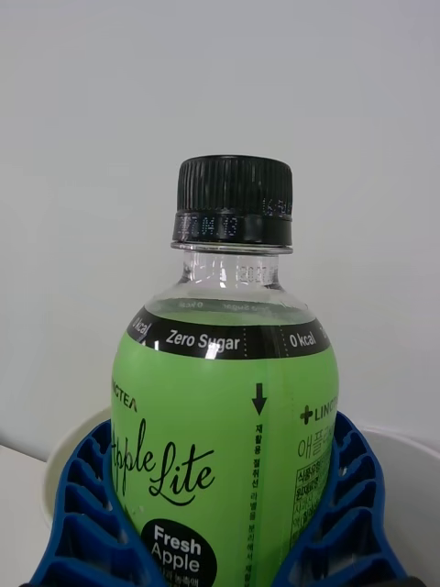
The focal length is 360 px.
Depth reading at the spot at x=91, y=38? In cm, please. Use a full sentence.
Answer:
In this image, the depth of the spot at x=91, y=38 is roughly 33.4 cm.
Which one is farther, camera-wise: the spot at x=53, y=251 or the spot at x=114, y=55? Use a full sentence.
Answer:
Of the spot at x=53, y=251 and the spot at x=114, y=55, the one sitting further away is the spot at x=53, y=251.
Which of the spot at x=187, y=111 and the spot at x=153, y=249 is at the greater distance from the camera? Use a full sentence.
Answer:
Comparing the spot at x=187, y=111 with the spot at x=153, y=249, the object at greater depth is the spot at x=153, y=249.
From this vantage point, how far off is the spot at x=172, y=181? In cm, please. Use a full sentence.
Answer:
Seen from the camera, the spot at x=172, y=181 lies at a depth of 35.6 cm.
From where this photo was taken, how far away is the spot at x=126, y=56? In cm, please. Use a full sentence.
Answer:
The camera is separated from the spot at x=126, y=56 by 32.8 cm.
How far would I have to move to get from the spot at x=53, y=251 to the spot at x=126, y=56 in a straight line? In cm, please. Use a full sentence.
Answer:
A string stretched from the spot at x=53, y=251 to the spot at x=126, y=56 would measure 24.7 cm.
